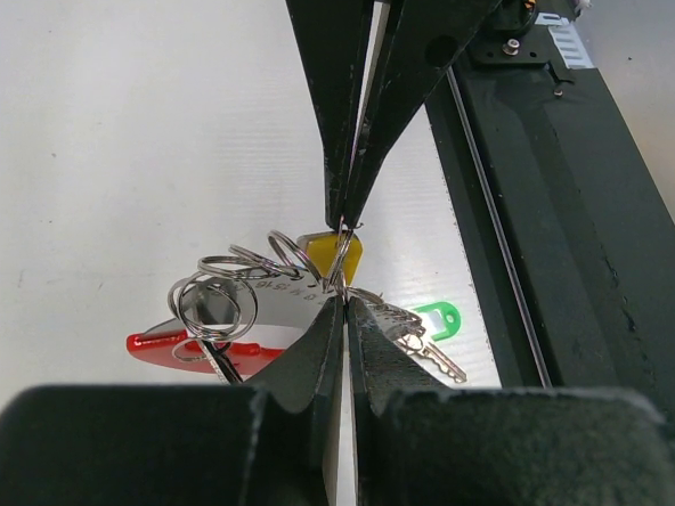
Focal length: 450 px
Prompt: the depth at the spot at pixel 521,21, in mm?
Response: 384

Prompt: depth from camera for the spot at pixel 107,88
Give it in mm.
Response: 316

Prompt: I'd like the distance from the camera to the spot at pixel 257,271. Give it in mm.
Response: 148

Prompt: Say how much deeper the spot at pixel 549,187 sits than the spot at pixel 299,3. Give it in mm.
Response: 222

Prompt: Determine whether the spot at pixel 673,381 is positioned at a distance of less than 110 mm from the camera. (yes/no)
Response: No

